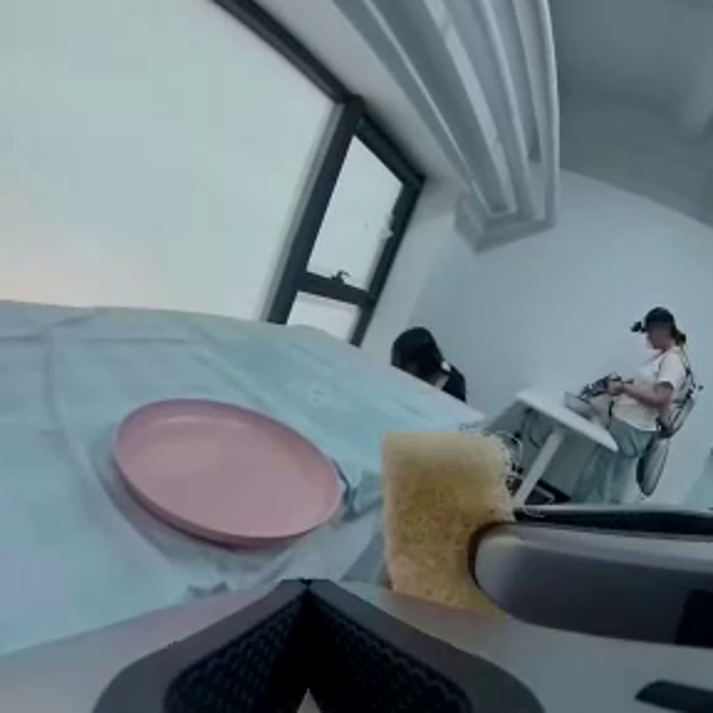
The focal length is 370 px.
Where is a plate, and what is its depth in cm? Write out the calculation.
Location: (231, 474)
Opposite edges: (114, 447), (342, 504)
Apparent size = sqrt((342 - 114)^2 + (504 - 447)^2) = 235 px
True size: about 24.1 cm
Distance from the camera = focal length * true size / apparent size = 370 * 24.1 / 235 = 37.9 cm
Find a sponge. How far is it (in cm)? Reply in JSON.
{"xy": [446, 516], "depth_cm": 11.1}
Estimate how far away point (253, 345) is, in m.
0.944
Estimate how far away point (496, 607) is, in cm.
10.0
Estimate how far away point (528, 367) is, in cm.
254.7
